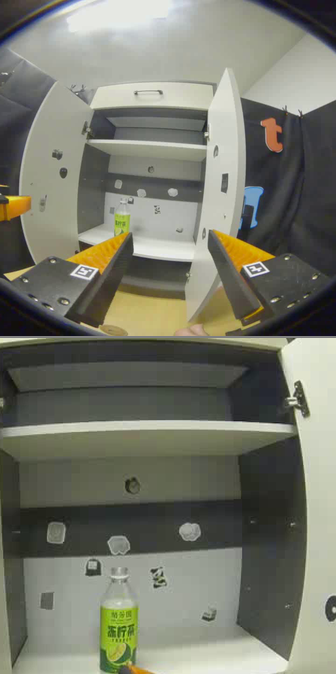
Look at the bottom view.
Which one is more distant from the lens: the spot at pixel (x=149, y=491) or the spot at pixel (x=166, y=371)? Tell me briefly.
Answer:
The spot at pixel (x=149, y=491) is deeper.
Say the depth of the spot at pixel (x=81, y=451). Tell me briefly.
Answer:
Roughly 23.6 inches.
40 inches: is the spot at pixel (x=59, y=508) farther than that from the camera? Yes or no?
Answer:
No
How far apart are the spot at pixel (x=166, y=371) and the spot at pixel (x=81, y=451) in real space, point to point? Tell me briefly.
Answer:
Around 9.8 inches.
checking depth order, the spot at pixel (x=85, y=606) or the spot at pixel (x=16, y=373) nearer the camera? Tell me briefly.
Answer:
Looks like the spot at pixel (x=16, y=373).
distance camera the spot at pixel (x=20, y=362)
Tell me briefly.
Answer:
About 19.0 inches from the camera.
